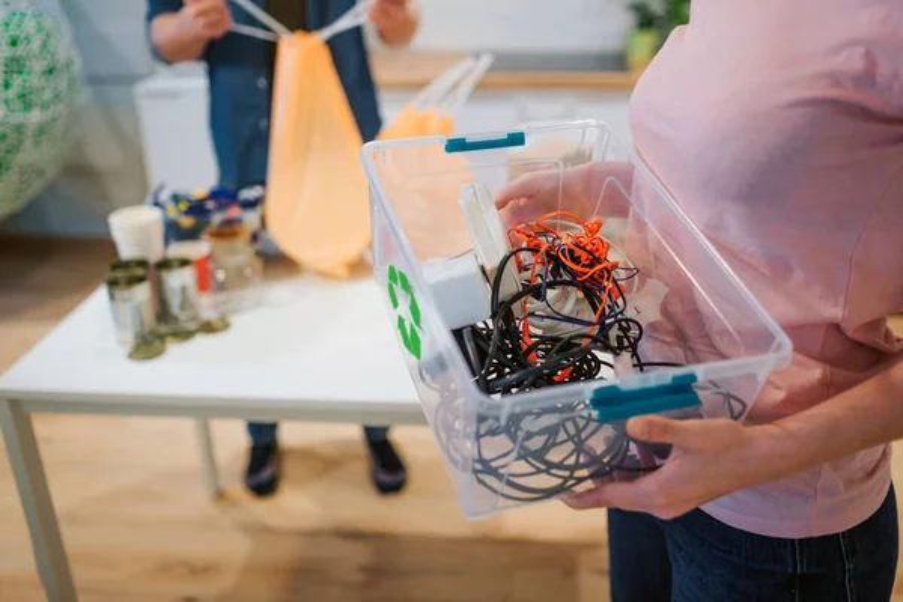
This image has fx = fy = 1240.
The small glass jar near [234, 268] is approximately 0.1 m in width.
